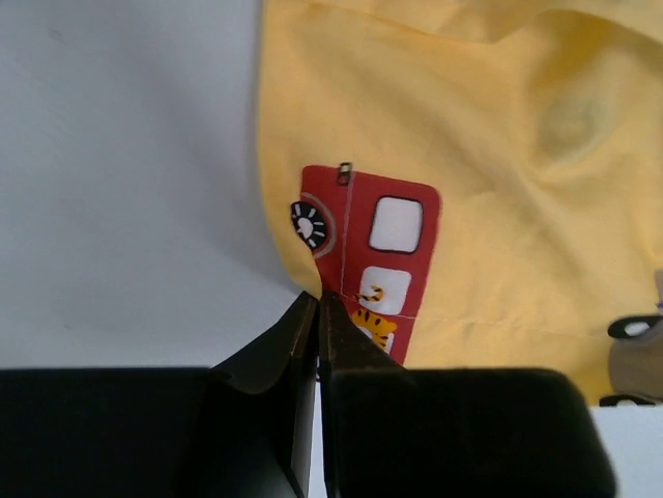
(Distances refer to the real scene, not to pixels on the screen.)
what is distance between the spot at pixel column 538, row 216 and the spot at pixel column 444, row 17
roughly 6.7 cm
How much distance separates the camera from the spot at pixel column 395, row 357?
roughly 15.3 cm
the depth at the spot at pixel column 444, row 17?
roughly 11.2 cm
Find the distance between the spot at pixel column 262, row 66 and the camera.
roughly 11.9 cm
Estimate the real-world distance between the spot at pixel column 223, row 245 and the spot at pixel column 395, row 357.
roughly 7.6 cm
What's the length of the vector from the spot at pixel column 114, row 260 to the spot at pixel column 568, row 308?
roughly 16.5 cm
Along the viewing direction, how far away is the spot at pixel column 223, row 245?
roughly 14.2 cm
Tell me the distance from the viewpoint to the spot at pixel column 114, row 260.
roughly 14.4 cm
